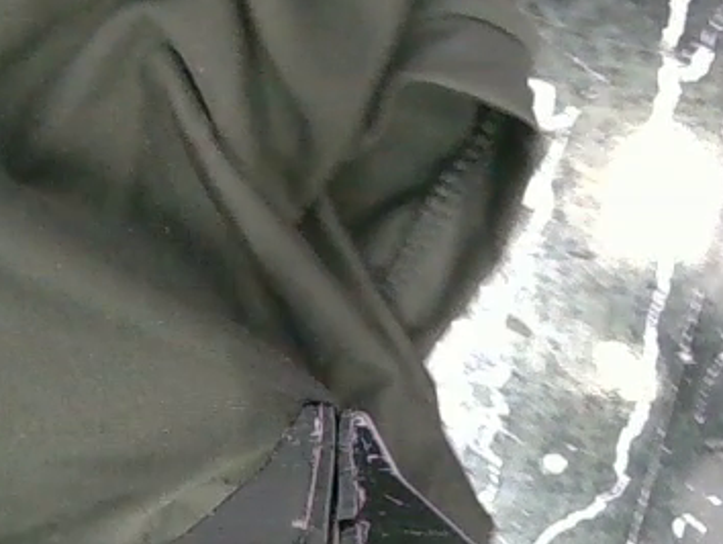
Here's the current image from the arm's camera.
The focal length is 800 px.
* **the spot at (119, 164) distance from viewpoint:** 17 cm
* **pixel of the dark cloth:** (62, 174)
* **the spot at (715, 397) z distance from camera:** 21 cm
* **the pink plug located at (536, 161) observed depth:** not in the image
